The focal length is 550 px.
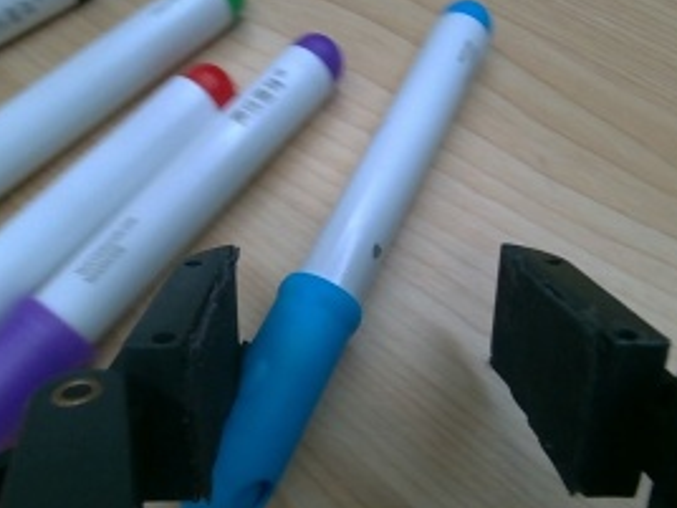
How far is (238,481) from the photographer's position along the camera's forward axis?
86 mm

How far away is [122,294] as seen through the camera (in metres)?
0.104

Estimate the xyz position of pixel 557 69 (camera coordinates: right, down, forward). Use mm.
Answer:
(60, -51, 152)

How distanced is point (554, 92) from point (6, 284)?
13.9cm

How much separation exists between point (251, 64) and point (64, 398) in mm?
106

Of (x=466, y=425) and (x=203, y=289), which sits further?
(x=466, y=425)

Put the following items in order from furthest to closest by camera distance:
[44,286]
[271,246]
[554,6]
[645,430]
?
[554,6] → [271,246] → [44,286] → [645,430]

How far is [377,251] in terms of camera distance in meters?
0.116

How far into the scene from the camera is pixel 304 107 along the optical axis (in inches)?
5.07

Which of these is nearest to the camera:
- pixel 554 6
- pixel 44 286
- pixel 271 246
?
pixel 44 286

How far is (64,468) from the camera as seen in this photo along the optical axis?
0.173 feet

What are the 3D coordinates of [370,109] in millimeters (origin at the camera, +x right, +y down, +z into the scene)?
(8, -37, 142)

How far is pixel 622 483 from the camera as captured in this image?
0.241 ft

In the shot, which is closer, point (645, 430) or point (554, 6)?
point (645, 430)

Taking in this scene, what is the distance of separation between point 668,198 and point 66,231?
13.9cm

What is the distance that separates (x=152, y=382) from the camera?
6.6 cm

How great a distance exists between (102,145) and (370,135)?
0.063m

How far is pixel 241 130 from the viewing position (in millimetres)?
120

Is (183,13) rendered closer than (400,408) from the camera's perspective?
No

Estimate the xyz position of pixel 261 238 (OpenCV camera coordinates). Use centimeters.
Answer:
(-1.8, -0.3, 12.5)

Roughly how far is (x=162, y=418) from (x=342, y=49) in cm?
11.4

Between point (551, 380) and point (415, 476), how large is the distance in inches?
1.58

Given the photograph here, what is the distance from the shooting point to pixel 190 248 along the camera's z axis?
122 millimetres
